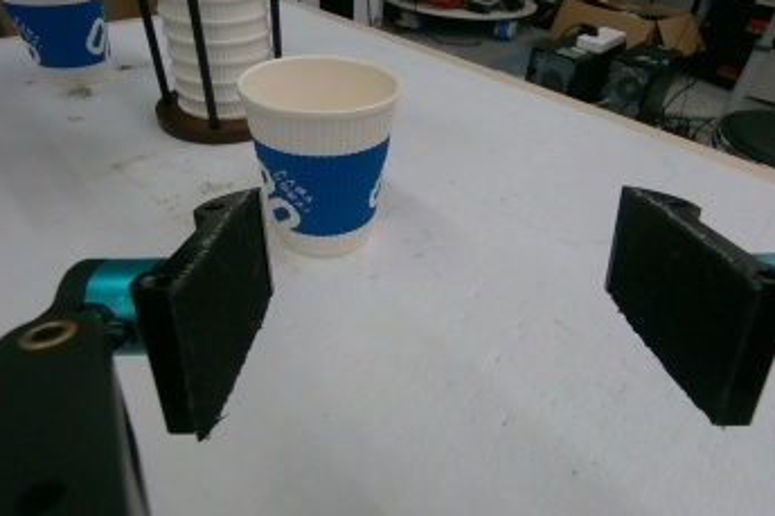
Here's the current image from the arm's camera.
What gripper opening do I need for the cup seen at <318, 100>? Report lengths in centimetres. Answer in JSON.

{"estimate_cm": 6.4}

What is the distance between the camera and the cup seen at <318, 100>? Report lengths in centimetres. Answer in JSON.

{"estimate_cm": 28.0}

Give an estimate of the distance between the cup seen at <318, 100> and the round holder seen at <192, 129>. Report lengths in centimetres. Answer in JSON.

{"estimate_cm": 13.9}

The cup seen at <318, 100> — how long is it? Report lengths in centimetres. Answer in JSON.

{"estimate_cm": 11.0}

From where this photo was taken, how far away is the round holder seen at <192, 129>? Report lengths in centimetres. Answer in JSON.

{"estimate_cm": 36.6}

